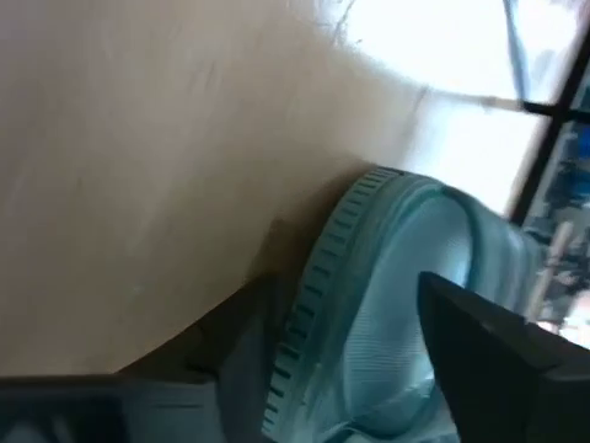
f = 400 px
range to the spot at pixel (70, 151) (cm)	6
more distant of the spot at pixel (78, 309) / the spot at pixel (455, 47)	spot at pixel (455, 47)
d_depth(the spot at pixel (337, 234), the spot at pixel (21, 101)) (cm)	5
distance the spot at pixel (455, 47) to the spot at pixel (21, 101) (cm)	16
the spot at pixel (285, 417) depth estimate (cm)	10
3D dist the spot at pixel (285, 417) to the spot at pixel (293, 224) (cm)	5
